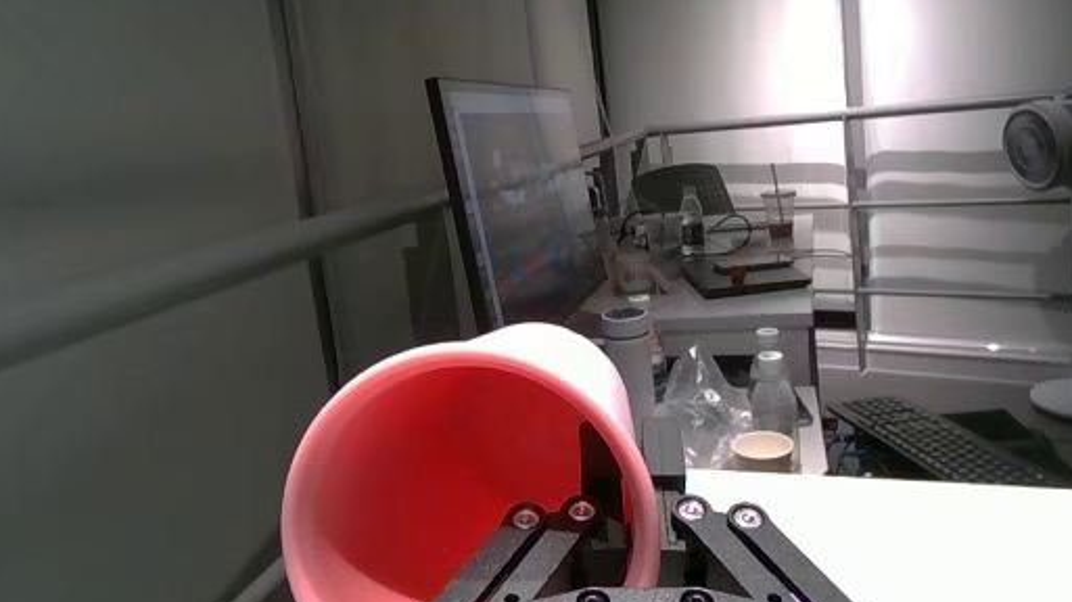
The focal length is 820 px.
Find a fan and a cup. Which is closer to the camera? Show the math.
Fan: at (1056, 139), depth: about 243.5 cm
Cup: at (757, 452), depth: about 100.3 cm
Depths: 100.3 < 243.5
Closer: cup
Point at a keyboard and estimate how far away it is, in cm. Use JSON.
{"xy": [930, 442], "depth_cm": 121.1}
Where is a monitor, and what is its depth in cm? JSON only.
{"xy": [506, 139], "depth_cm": 117.5}
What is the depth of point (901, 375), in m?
3.170
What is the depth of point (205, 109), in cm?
110.9
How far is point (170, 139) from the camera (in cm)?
104.1
